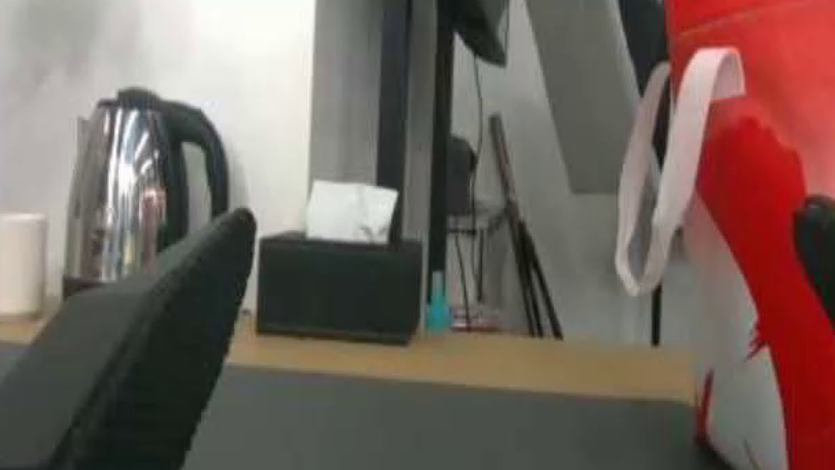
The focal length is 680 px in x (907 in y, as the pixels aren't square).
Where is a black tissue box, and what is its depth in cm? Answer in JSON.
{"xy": [325, 288], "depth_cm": 86.2}
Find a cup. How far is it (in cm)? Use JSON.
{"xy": [18, 237], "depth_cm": 83.3}
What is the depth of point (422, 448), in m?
0.545
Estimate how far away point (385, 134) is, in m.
1.101
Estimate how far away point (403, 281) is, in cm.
86.1
